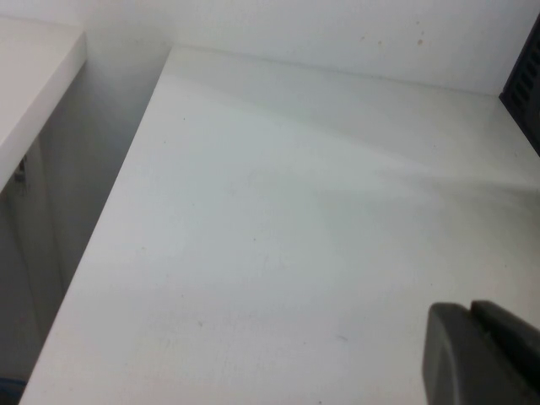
What's the range from the camera to pixel (147, 305) (meters)? -> 0.275 m
What's the additional depth of pixel (80, 24) compared with pixel (457, 368) (meters)? -> 0.425 m
Quick one: how much further out is pixel (320, 109) than pixel (148, 255) (meters)? -> 0.189 m
